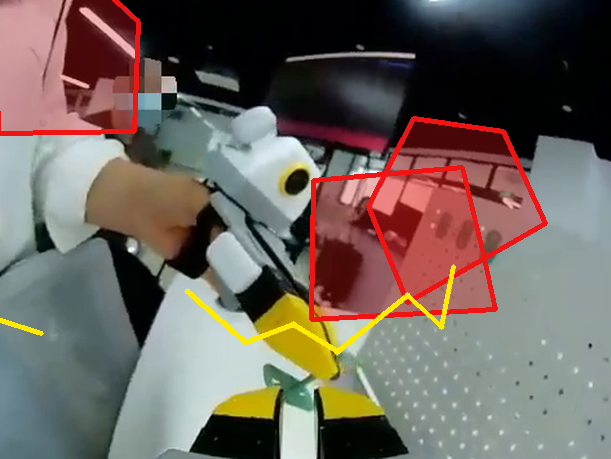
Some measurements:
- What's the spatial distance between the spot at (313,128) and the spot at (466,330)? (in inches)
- around 28.5 in
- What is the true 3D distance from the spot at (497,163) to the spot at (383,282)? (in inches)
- around 110.5 in
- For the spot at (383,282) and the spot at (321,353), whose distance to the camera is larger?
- the spot at (383,282)
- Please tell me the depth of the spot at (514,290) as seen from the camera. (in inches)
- around 9.4 in
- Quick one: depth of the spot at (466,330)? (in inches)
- around 11.2 in
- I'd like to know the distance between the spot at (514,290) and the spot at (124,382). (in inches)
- around 19.9 in
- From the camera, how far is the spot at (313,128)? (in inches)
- around 32.6 in
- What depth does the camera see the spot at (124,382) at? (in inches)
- around 10.5 in
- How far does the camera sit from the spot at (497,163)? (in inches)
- around 128.7 in
